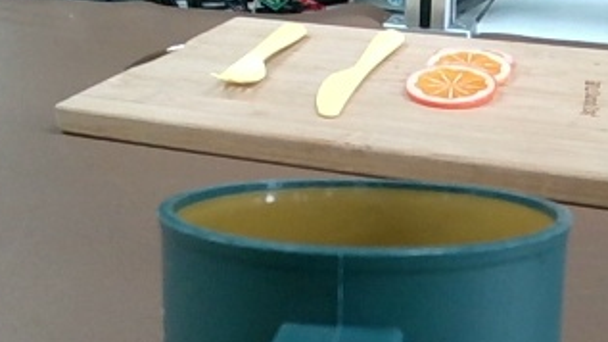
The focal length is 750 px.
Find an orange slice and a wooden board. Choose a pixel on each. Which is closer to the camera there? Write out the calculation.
Orange slice: at (436, 85), depth ≈ 46.5 cm
Wooden board: at (551, 137), depth ≈ 40.8 cm
Compare the depths: 40.8 < 46.5
Answer: wooden board
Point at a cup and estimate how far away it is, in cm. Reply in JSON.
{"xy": [365, 325], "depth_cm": 11.1}
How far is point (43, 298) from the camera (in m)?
0.289
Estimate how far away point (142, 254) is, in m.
0.320
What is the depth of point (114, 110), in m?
0.430
